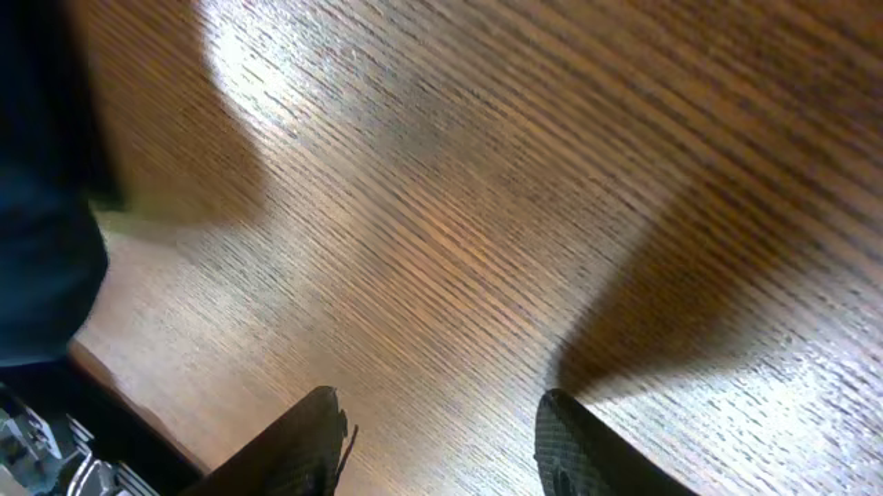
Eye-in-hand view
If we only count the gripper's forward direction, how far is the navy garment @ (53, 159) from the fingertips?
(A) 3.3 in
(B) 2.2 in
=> (B)
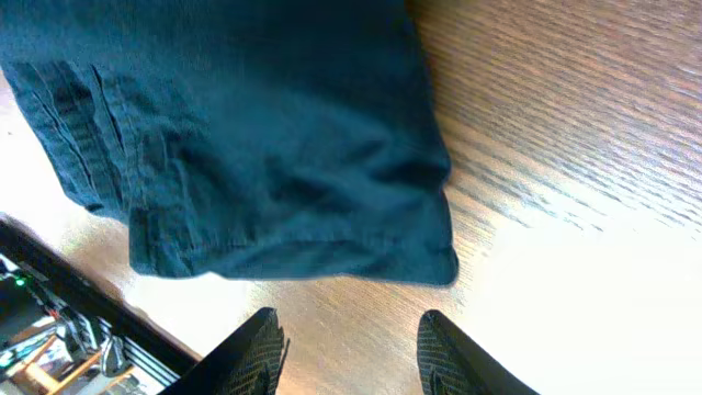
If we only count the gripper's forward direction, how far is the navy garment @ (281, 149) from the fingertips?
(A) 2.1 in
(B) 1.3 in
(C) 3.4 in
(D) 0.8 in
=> (C)
